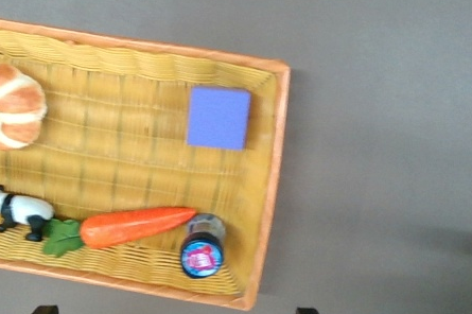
Tell me if the purple block is wider than 10 cm. (yes/no)
No.
Give me the range from the camera to the croissant. Measure in cm.
Roughly 45.2 cm.
